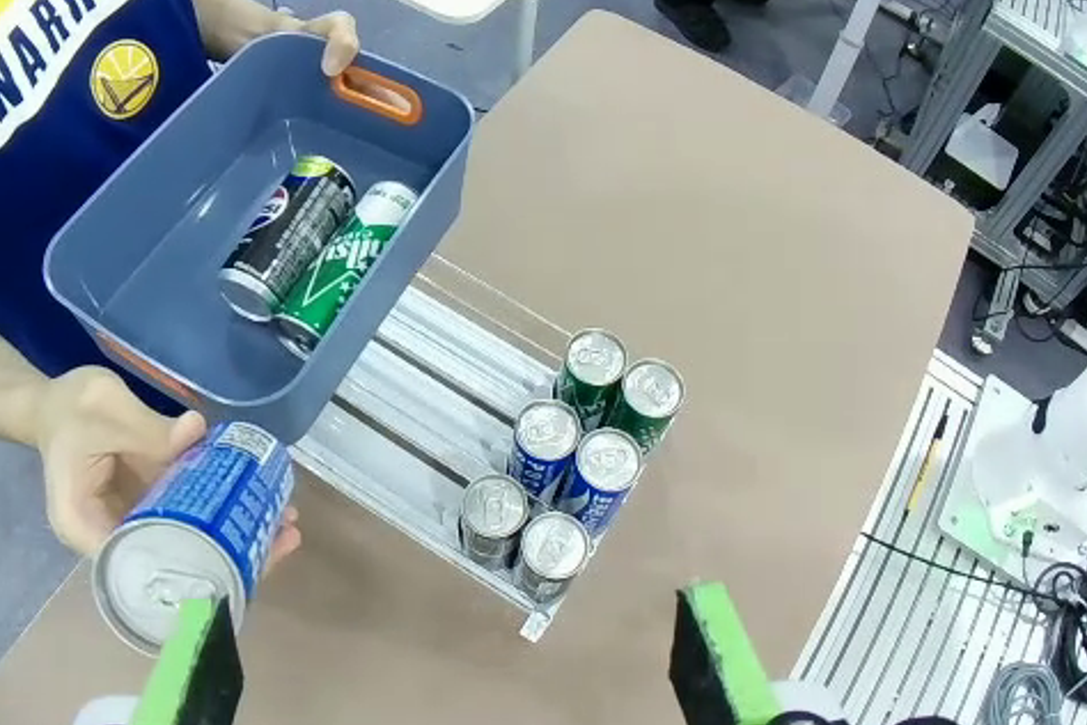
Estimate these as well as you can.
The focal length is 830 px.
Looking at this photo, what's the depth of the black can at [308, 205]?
About 56.8 cm.

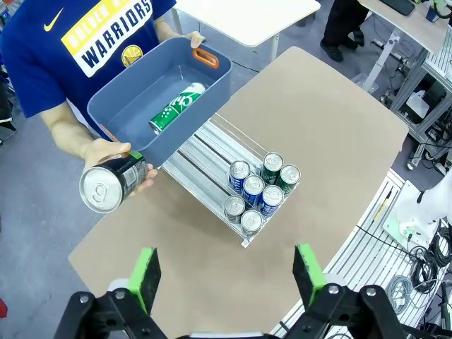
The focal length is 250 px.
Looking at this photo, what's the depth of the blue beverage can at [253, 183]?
About 61.0 cm.

